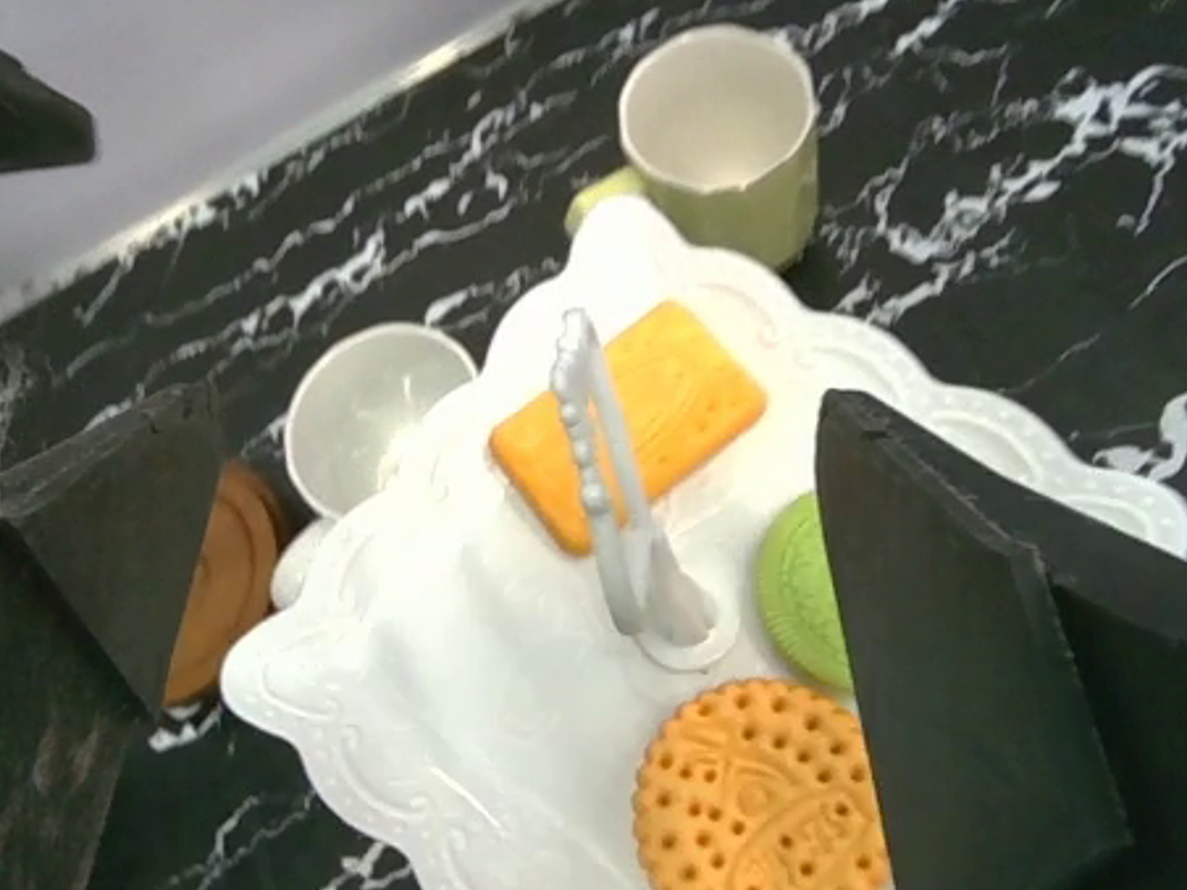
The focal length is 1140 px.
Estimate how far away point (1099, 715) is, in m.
0.07
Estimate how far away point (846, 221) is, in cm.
56.4
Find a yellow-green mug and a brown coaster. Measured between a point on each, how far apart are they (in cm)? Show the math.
Yellow-green mug: pixel (718, 95), depth ≈ 51.2 cm
Brown coaster: pixel (237, 560), depth ≈ 51.2 cm
Offset across the image ≈ 30.1 cm
Depth offset = 51.2 - 51.2 = 0.0 cm
Total distance = √(offset across the image² + depth offset²) = √(30.1² + 0.0²) = 30.1 cm
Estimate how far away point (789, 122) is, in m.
0.49
